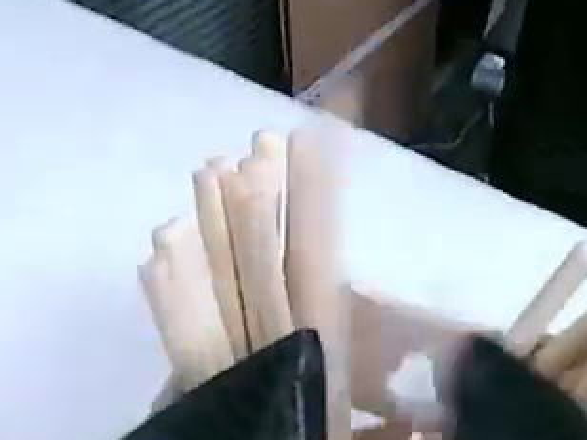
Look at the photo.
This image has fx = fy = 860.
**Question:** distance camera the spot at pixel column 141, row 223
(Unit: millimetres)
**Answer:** Approximately 404 millimetres.

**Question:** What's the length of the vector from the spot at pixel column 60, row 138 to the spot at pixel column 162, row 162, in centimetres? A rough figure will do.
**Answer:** They're about 5 centimetres apart.

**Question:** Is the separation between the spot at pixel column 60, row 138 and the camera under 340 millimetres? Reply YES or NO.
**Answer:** NO

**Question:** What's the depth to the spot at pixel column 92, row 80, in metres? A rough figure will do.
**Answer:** I'd say 0.48 metres.

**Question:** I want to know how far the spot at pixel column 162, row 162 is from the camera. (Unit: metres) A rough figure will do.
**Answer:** It's about 0.44 metres away.

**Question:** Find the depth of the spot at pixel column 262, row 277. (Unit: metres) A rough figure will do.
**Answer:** 0.17 metres or so.

